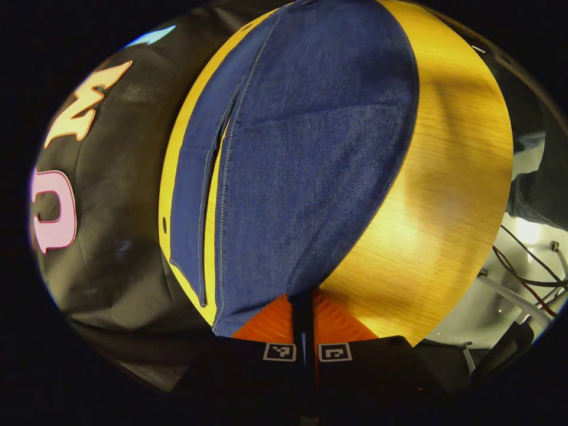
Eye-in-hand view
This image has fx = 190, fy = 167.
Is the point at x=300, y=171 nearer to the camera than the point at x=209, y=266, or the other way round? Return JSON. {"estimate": "point at x=300, y=171"}
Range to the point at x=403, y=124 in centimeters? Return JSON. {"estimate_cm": 8.6}
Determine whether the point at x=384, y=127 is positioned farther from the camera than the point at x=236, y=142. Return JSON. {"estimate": false}
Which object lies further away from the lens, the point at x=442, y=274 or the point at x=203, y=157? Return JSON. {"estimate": "point at x=203, y=157"}
